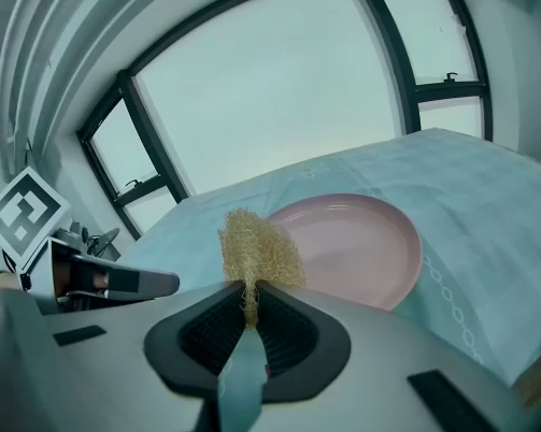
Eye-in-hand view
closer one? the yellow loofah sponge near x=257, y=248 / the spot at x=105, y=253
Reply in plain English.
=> The nearer one is the yellow loofah sponge near x=257, y=248.
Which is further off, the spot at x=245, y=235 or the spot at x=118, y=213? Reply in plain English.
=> Farther: the spot at x=118, y=213
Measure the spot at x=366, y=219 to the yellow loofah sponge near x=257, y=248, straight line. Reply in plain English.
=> Just about 22.4 centimetres.
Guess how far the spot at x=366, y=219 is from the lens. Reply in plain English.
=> Maybe 25.9 centimetres.
